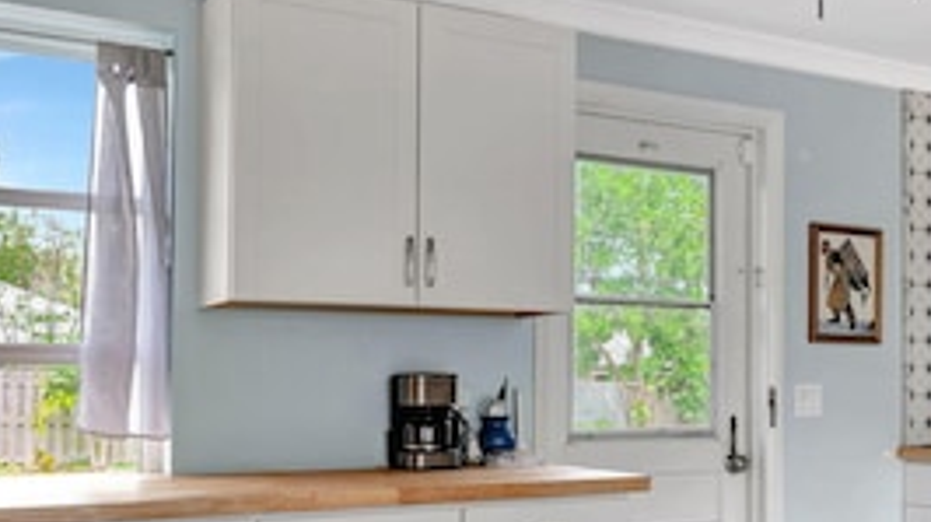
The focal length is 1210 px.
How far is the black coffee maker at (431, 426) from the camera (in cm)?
334.4
